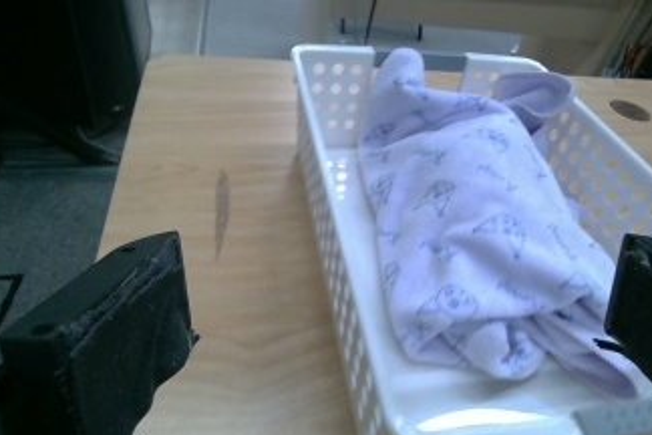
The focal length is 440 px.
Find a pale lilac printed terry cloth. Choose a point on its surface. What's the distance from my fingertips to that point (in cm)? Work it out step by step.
Where the fingertips would meet: at (391, 249), depth ≈ 11.2 cm
Pale lilac printed terry cloth: at (498, 270), depth ≈ 23.7 cm
Forward = object depth − fingertip depth = 23.7 − 11.2 = 12.5 cm
Right of the fingertips ≈ 6.9 cm
Down from the fingertips ≈ 1.4 cm
Total distance = √(forward² + right² + down²) = √(12.5² + 6.9² + 1.4²) = 14.3 cm
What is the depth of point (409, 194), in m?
0.29
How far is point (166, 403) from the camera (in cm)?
21.3
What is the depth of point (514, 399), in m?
0.24
